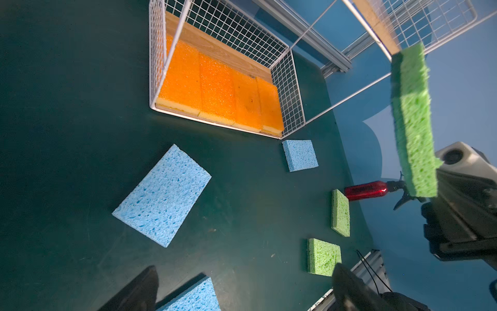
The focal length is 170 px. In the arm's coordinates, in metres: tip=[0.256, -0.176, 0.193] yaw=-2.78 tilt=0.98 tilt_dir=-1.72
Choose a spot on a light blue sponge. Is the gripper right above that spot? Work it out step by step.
Light blue sponge: pixel (197, 298)
Spot straight below the gripper: (161, 255)
Offset right in the picture ~ 0.050 m
Offset up in the picture ~ -0.051 m
Picture right, in the arm's axes = (cos(yaw), sin(yaw)) = (cos(-2.78), sin(-2.78)) = (-0.935, -0.354)
Picture up, in the arm's axes = (-sin(yaw), cos(yaw)) = (0.354, -0.935)
Move = offset right * picture right + offset up * picture up = 0.050 * (-0.935, -0.354) + (-0.051) * (0.354, -0.935) = (-0.065, 0.030) m
Target = tip + move = (0.256, -0.176) + (-0.065, 0.030) = (0.191, -0.146) m
Length of the move = sqrt((-0.065)**2 + 0.030**2) = 0.072 m
Lined up (within 0.02 m)? 0.072 >= 0.02, so no
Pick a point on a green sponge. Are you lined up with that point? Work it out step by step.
Green sponge: pixel (323, 252)
Spot straight below the gripper: (161, 255)
Offset right in the picture ~ 0.357 m
Offset up in the picture ~ -0.008 m
Picture right, in the arm's axes = (cos(yaw), sin(yaw)) = (cos(-2.78), sin(-2.78)) = (-0.935, -0.354)
Picture up, in the arm's axes = (-sin(yaw), cos(yaw)) = (0.354, -0.935)
Move = offset right * picture right + offset up * picture up = 0.357 * (-0.935, -0.354) + (-0.008) * (0.354, -0.935) = (-0.337, -0.119) m
Target = tip + move = (0.256, -0.176) + (-0.337, -0.119) = (-0.081, -0.295) m
Length of the move = sqrt((-0.337)**2 + (-0.119)**2) = 0.357 m
Lined up (within 0.02 m)? 0.357 >= 0.02, so no
